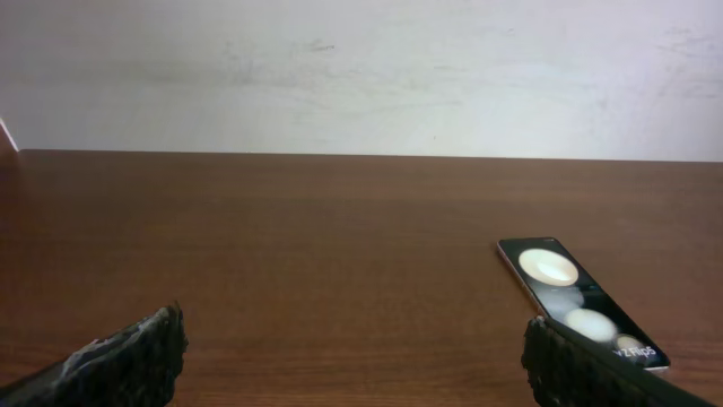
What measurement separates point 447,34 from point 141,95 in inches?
18.66

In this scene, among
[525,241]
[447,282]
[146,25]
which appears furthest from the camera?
[146,25]

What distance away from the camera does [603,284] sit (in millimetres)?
365

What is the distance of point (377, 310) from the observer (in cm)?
33.1

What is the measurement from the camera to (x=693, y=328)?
31.9cm

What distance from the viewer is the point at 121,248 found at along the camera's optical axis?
15.68 inches

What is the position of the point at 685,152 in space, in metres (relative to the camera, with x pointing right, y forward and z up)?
(0.562, 0.632, 0.091)

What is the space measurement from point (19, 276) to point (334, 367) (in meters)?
0.33

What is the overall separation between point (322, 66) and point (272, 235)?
277mm

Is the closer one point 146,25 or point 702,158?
point 146,25

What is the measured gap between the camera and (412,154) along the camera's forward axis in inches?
24.72

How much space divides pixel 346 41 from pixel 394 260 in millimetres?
334

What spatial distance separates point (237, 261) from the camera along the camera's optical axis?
1.261 feet

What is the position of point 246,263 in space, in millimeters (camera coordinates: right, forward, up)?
(-120, 381, -62)

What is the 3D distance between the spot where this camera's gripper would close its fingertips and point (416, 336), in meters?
0.23

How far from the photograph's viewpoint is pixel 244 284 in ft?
1.16

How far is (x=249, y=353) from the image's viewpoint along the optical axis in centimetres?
28.8

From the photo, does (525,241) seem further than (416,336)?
Yes

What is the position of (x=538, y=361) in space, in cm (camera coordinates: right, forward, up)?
(4.6, 9.5, -4.1)

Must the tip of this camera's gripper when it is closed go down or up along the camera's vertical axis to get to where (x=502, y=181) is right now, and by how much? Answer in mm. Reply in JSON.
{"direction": "up", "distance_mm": 68}

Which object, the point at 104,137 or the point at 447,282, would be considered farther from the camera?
the point at 104,137

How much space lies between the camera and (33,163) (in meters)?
0.57

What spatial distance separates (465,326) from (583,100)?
46.4 centimetres

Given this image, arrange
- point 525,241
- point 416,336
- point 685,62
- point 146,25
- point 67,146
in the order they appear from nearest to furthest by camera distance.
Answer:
point 416,336, point 525,241, point 146,25, point 685,62, point 67,146

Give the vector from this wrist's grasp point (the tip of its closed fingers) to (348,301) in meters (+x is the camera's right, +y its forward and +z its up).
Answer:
(-0.012, 0.243, -0.056)

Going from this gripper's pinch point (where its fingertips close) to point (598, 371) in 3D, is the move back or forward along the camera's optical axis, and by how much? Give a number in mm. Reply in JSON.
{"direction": "back", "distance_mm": 24}

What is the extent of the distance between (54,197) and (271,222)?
30.5cm
